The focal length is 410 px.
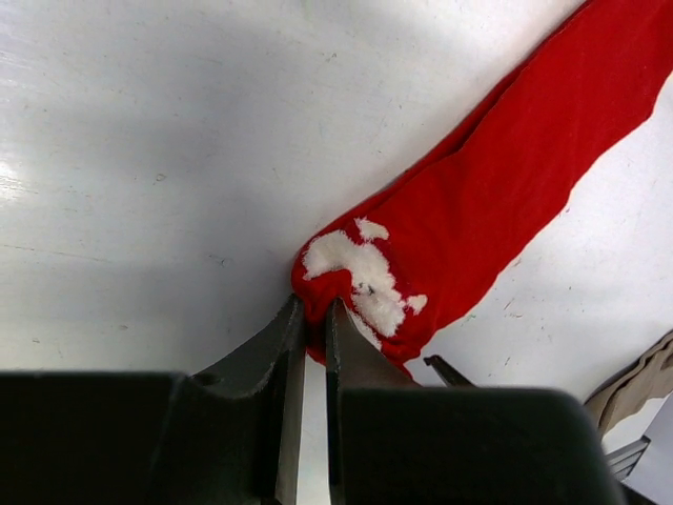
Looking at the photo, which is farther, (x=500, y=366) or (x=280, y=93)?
(x=500, y=366)

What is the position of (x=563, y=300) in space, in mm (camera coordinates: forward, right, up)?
(270, 151, -30)

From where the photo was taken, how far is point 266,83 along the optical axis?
11.7cm

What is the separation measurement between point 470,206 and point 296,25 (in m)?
0.096

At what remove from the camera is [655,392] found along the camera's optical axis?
0.467m

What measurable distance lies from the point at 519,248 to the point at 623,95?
88 millimetres

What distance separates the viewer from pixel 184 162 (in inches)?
4.52

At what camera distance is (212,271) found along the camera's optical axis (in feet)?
0.438

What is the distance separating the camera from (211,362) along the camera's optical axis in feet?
0.488

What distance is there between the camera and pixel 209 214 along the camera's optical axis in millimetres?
125

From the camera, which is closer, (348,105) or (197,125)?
(197,125)

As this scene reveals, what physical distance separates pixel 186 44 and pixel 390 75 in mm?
65

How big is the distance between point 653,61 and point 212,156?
8.56 inches

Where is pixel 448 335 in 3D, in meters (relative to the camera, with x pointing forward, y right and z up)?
(0.218, 0.060, -0.042)

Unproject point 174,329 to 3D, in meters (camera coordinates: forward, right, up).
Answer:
(0.135, -0.053, -0.025)

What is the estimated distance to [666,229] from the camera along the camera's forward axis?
0.306 m

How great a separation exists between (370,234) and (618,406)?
38.3cm

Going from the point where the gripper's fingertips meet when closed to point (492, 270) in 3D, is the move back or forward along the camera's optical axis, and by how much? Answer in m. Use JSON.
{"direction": "forward", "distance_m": 0.049}

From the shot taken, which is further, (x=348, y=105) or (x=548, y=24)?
(x=548, y=24)

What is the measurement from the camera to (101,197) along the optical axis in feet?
0.354

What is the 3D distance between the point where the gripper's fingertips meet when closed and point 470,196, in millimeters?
75

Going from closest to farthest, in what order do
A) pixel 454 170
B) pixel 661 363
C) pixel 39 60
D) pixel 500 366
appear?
1. pixel 39 60
2. pixel 454 170
3. pixel 500 366
4. pixel 661 363

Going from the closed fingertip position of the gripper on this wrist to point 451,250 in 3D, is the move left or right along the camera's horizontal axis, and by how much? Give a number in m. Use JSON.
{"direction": "right", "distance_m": 0.055}

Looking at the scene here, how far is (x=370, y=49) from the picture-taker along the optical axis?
12.8 cm

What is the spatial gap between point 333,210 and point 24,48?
9.4cm

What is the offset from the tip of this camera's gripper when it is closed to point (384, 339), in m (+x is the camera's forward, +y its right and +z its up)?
(0.023, 0.026, -0.017)

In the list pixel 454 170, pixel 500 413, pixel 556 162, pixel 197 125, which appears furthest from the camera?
pixel 556 162
